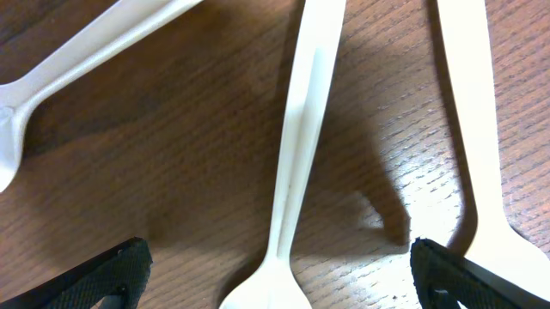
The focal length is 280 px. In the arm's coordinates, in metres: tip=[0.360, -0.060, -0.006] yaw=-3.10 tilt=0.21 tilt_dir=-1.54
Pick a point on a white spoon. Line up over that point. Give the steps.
White spoon: at (296, 164)
Spot straight below the gripper: (274, 248)
Gap right in the image ≈ 0.006 m
Gap up in the image ≈ 0.031 m
Image right, in the arm's axes = (cos(yaw), sin(yaw)) = (cos(-3.10), sin(-3.10)) = (-0.999, -0.042)
Image up, in the arm's axes = (-sin(yaw), cos(yaw)) = (0.042, -0.999)
Move = gap right × image right + gap up × image up = 0.006 × (-0.999, -0.042) + 0.031 × (0.042, -0.999) = (-0.005, -0.031) m
New position = tip + move = (0.360, -0.060) + (-0.005, -0.031) = (0.355, -0.091) m
Length of the move = √((-0.005)² + (-0.031)²) = 0.031 m
Lined up before the move (within 0.02 m)? 0.031 ≥ 0.02, so no
